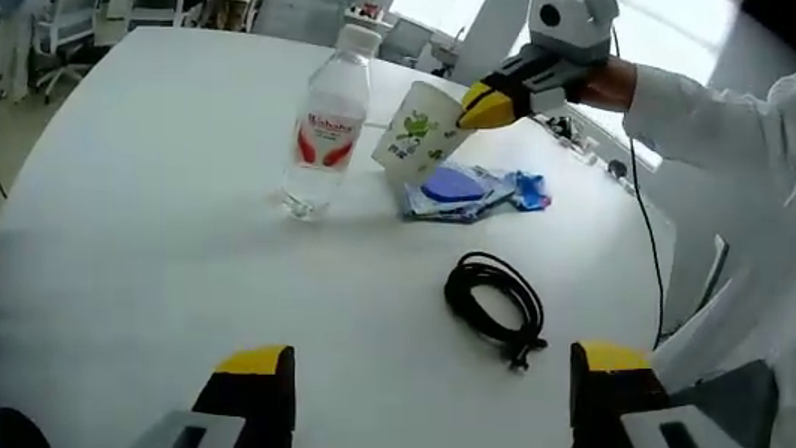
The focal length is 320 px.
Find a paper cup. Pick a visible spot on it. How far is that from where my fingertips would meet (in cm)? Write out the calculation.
Where the fingertips would meet: at (427, 332), depth: about 12.4 cm
Paper cup: at (421, 137), depth: about 26.3 cm
Forward = object depth - fingertip depth = 26.3 - 12.4 = 13.9 cm
Right of the fingertips: about -0.8 cm
Down from the fingertips: about -11.2 cm
Straight-line distance = sqrt(forward^2 + right^2 + down^2) = sqrt(13.9^2 + (-0.8)^2 + (-11.2)^2) = 17.9 cm
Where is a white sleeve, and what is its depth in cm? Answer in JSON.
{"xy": [687, 134], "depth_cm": 26.2}
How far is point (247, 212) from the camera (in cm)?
25.1
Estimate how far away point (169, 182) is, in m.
0.22
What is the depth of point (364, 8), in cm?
310.9
